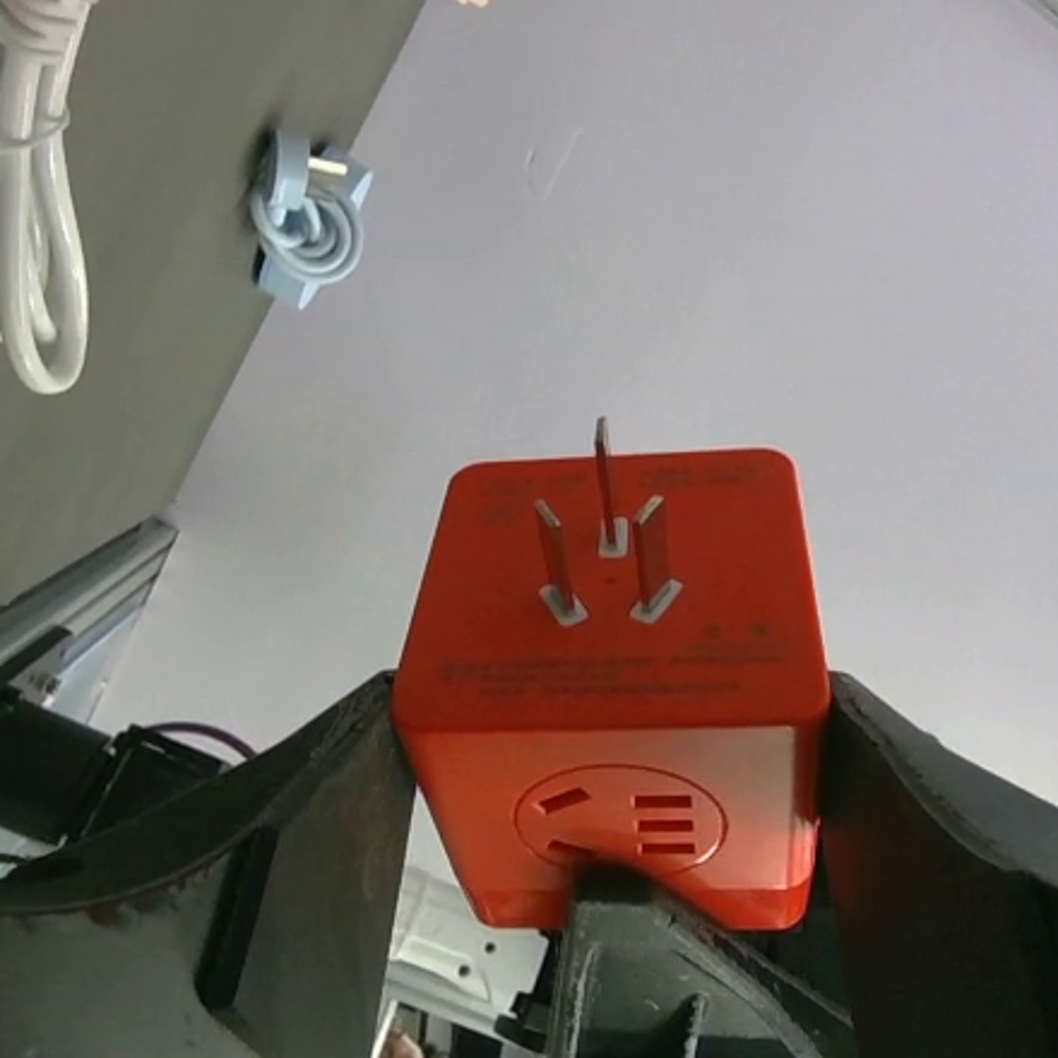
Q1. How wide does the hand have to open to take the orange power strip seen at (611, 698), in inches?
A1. About 2.3 inches across.

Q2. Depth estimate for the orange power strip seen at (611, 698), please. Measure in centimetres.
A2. It's roughly 12.3 centimetres from the lens.

